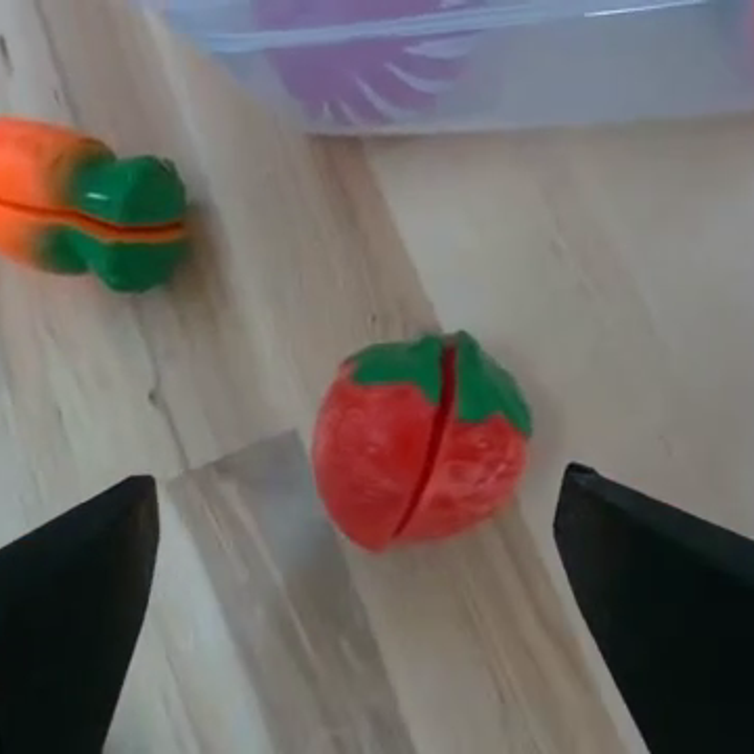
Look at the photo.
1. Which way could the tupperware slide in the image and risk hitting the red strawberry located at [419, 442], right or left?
Left.
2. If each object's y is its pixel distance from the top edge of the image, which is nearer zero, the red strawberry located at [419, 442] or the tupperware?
The tupperware.
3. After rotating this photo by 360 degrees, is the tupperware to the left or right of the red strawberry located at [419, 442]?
Right.
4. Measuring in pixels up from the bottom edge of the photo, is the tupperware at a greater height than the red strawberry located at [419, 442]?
Yes.
